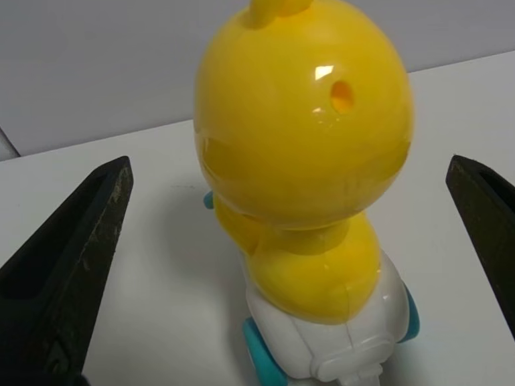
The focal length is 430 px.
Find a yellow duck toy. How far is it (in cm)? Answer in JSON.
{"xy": [305, 108], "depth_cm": 8.2}
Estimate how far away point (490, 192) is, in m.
0.10
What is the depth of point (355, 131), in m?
0.08
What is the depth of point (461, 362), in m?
0.15
